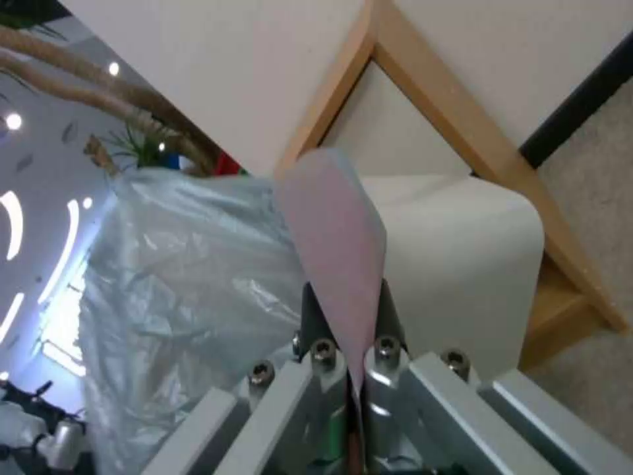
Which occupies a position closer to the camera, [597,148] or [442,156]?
[442,156]

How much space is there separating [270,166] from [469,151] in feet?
1.705

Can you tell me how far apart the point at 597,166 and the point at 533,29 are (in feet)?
0.744

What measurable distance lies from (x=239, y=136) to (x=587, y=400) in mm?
743

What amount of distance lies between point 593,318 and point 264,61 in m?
0.673

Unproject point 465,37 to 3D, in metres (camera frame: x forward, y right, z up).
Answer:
(0.622, 0.293, 0.293)

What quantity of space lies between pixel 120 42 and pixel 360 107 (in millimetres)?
642

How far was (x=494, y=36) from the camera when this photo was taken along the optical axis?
617 mm

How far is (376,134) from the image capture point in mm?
371

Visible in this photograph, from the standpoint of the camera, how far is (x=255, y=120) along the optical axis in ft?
2.459

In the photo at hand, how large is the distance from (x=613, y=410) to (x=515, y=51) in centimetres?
49.0

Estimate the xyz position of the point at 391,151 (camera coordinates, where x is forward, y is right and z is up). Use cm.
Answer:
(37.9, 8.9, 7.6)

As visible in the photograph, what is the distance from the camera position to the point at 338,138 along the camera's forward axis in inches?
14.67

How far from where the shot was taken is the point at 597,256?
0.521 metres

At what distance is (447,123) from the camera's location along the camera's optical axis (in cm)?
35.3

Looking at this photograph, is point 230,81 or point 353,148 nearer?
point 353,148

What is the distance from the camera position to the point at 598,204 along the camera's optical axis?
1.825 feet

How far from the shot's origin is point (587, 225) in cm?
55.8

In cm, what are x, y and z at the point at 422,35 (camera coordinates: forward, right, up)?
(62.4, 20.9, 29.5)

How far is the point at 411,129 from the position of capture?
0.366 meters

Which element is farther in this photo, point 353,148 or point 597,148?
point 597,148
